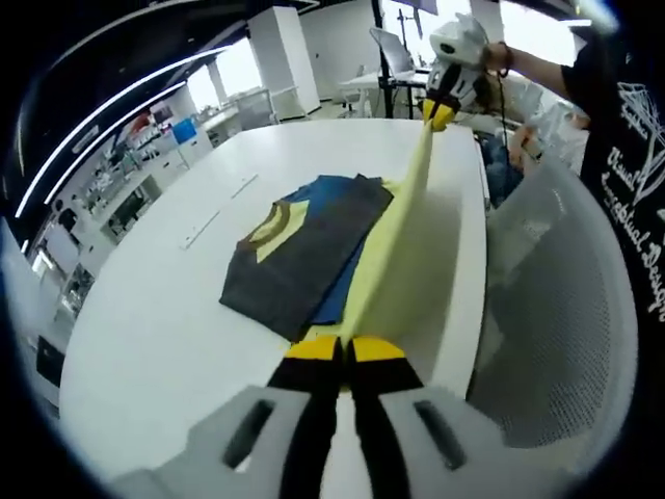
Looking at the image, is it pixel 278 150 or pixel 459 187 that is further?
pixel 278 150

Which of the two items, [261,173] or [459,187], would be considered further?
[261,173]

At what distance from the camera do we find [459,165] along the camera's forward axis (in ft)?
1.434

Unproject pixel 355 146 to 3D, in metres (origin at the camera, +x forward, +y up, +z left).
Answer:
(0.581, 0.281, -0.041)

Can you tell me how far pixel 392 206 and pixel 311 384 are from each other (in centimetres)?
34.4

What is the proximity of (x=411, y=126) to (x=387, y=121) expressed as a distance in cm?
11.0

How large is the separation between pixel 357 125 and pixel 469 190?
50.6 centimetres

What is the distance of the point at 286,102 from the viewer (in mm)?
3303

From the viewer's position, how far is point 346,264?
0.311m

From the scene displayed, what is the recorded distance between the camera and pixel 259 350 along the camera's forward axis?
245 mm

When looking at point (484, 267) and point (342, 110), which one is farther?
point (342, 110)

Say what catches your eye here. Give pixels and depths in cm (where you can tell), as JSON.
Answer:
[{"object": "grey-and-yellow garment", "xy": [301, 260], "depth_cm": 32.7}, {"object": "blue template", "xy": [330, 198], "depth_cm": 41.8}, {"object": "white table", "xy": [156, 313]}]

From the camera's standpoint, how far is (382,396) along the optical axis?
0.202 feet

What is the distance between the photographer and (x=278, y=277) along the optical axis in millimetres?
312

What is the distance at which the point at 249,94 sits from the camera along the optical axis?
215.6 centimetres

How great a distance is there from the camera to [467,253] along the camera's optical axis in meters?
0.284

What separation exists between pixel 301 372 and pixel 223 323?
268mm

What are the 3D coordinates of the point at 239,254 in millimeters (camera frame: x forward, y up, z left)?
(364, -17, 184)
